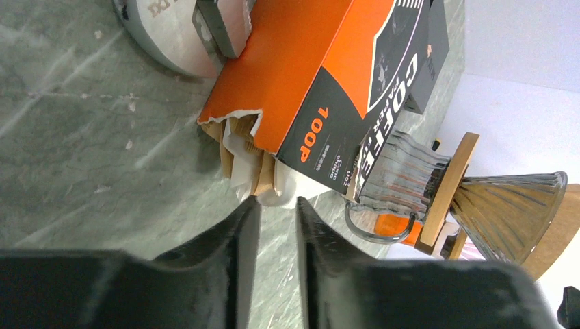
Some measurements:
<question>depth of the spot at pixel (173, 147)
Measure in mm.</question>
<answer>That's 138 mm.</answer>
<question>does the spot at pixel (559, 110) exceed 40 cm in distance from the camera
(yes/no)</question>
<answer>Yes.</answer>
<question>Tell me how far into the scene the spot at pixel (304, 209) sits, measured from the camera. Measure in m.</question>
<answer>Roughly 0.121 m.</answer>
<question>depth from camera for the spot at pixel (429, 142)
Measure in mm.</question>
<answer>The camera is 717 mm from the spot at pixel (429, 142).</answer>
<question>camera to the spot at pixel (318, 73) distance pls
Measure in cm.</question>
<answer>11.7 cm from the camera.</answer>
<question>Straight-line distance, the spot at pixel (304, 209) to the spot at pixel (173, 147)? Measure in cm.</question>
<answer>They're about 6.8 cm apart.</answer>
